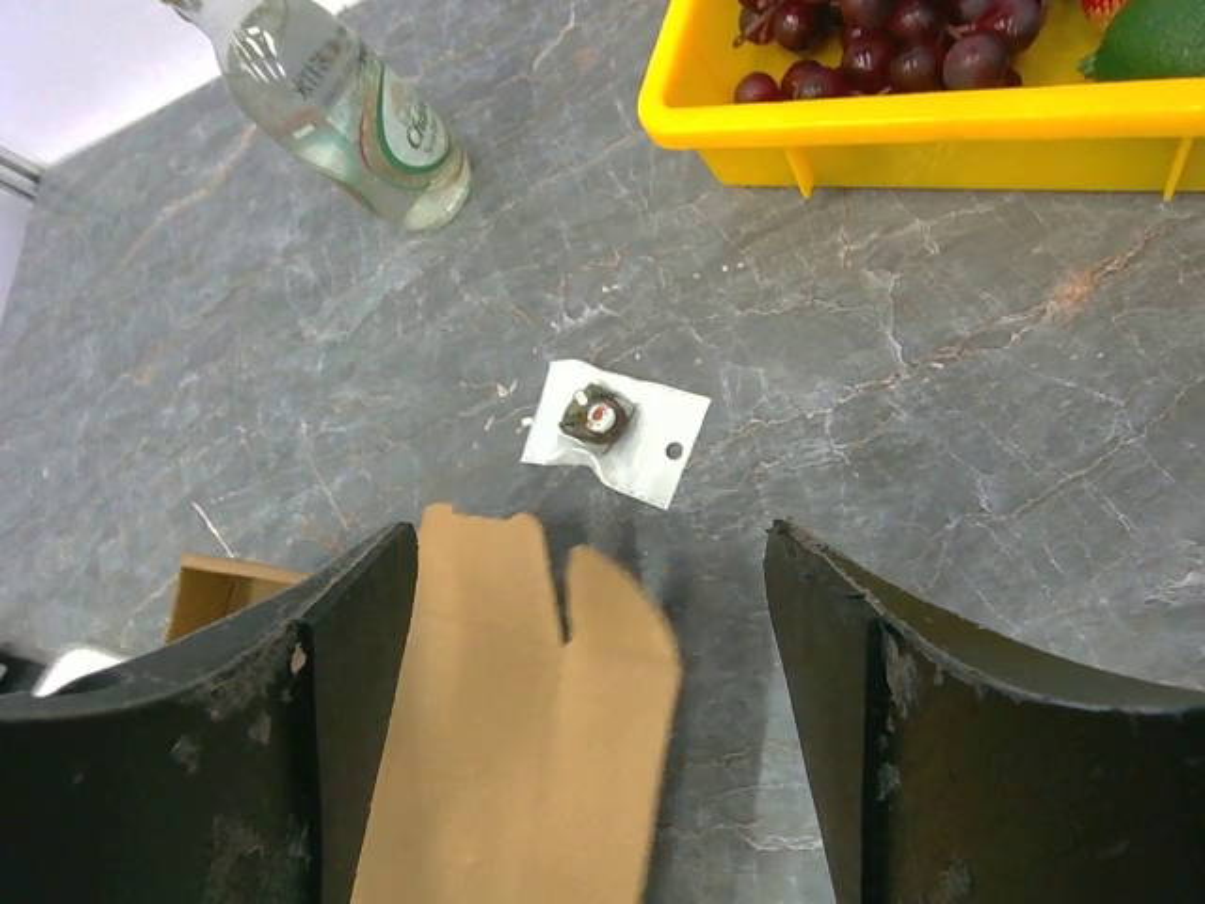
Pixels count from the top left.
To grasp the small plastic bag, what opening width is needed? Answer in centimetres.
=> 4.7 cm
What is the true 3D distance from the plain brown corrugated cardboard box at pixel (x=516, y=795) to the small plastic bag at pixel (x=642, y=462)? Answer in centimetres.
=> 14.6 cm
